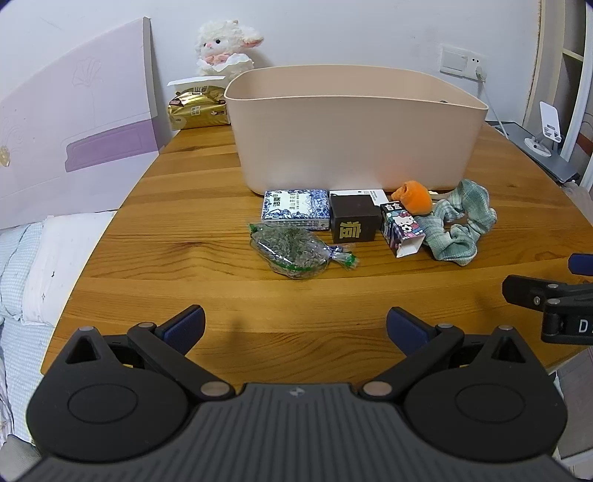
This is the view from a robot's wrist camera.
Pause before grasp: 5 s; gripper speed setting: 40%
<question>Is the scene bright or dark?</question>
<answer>bright</answer>
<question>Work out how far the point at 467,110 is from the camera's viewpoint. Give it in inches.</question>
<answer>8.5</answer>
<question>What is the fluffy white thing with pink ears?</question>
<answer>a plush toy</answer>
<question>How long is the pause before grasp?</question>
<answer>5 s</answer>
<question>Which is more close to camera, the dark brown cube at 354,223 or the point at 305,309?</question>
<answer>point at 305,309</answer>
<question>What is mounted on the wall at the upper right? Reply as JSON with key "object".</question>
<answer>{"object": "power outlet"}</answer>
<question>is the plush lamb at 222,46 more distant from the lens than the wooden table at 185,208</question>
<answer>yes</answer>
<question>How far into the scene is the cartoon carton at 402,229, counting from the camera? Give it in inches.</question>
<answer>9.1</answer>
